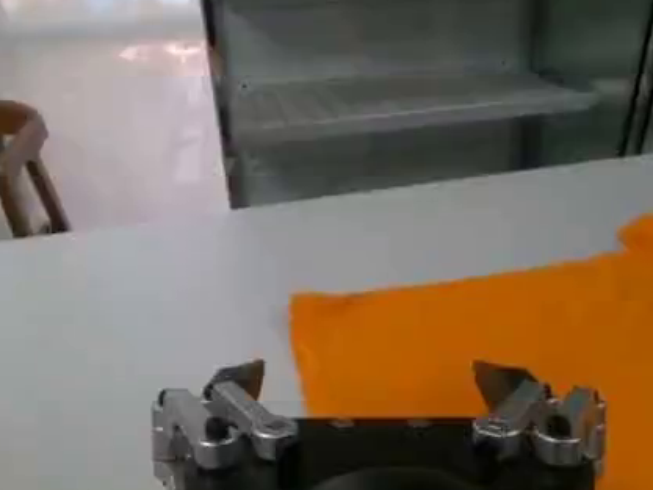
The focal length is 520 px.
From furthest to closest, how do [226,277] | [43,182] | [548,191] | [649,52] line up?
[43,182] → [649,52] → [548,191] → [226,277]

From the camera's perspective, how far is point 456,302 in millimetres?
416

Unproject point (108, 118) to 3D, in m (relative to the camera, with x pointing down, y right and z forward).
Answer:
(-0.400, -0.685, 1.640)

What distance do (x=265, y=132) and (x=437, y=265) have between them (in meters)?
0.75

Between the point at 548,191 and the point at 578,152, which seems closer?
the point at 548,191

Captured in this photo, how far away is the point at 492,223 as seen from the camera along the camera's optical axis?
0.54m

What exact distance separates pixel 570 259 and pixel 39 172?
1259 millimetres

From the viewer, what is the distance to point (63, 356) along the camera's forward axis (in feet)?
1.27

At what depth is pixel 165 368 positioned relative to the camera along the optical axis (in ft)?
1.21

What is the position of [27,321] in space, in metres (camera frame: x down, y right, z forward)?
(0.063, -0.246, 0.429)

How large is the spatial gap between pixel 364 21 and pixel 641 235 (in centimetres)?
114.0

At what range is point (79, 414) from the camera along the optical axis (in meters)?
0.34

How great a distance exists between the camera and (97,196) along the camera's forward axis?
5.757ft

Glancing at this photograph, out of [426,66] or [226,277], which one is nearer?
[226,277]

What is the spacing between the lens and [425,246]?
1.643ft

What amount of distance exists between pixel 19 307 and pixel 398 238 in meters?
0.35

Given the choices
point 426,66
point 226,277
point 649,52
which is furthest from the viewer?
point 426,66

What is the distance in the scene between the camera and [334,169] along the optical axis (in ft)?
5.18

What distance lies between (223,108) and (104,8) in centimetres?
77.6

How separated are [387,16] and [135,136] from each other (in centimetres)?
87.2

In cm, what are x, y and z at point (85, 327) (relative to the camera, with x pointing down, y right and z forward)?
(6.6, -19.3, 41.8)

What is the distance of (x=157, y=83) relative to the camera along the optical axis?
5.273ft

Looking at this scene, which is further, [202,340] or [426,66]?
[426,66]
